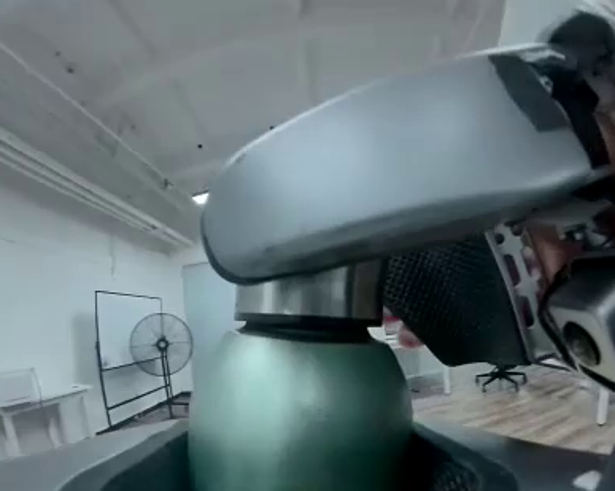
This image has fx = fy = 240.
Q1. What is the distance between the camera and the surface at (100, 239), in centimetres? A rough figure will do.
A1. The depth is 251 cm.

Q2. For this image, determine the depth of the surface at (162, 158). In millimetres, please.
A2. Close to 3232 mm.

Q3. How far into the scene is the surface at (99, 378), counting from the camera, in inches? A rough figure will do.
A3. 73 in or so.

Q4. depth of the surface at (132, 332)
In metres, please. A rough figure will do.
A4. Roughly 2.35 m from the viewpoint.

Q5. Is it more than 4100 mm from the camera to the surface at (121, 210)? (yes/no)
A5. No.

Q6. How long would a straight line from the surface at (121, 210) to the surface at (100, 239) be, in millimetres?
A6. Approximately 517 mm.

